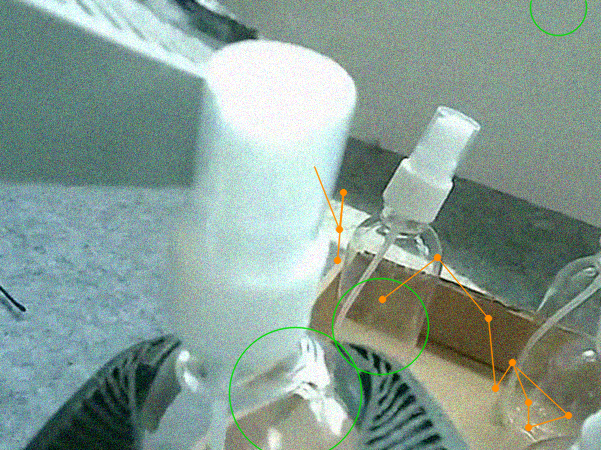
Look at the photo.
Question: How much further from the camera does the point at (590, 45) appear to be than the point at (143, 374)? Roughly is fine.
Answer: about 293 millimetres

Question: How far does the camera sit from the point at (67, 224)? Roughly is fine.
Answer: about 376 millimetres

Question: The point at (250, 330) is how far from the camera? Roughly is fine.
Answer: about 94 millimetres

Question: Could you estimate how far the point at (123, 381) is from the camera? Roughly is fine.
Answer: about 102 millimetres

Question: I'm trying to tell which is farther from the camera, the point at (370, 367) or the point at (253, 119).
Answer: the point at (370, 367)

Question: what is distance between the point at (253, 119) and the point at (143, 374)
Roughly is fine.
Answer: about 56 millimetres

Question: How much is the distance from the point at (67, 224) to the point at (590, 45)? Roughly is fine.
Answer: about 374 millimetres

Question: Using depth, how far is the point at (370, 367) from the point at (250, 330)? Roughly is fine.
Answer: about 27 millimetres

